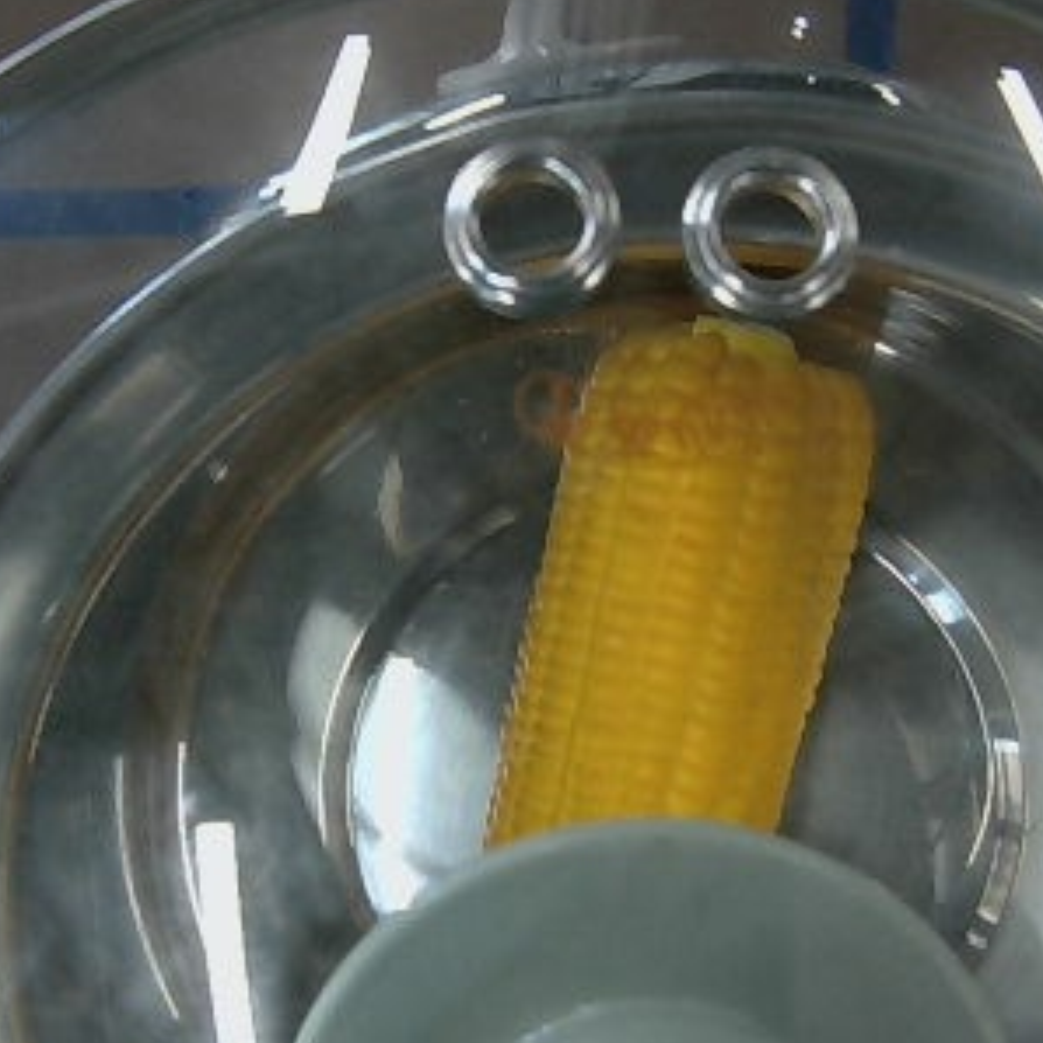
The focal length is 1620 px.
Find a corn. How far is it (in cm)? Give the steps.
Location: (691, 600)
Endpoints: (539, 568), (834, 628)
Apparent size = √((834 − 539)² + (628 − 568)²) = 301 px
True size ≈ 4.9 cm
Depth = focal length × true size ÷ apparent size = 1620 × 4.9 ÷ 301 = 26.4 cm
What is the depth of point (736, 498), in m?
0.251
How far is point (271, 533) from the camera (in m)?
0.249
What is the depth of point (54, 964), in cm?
23.5
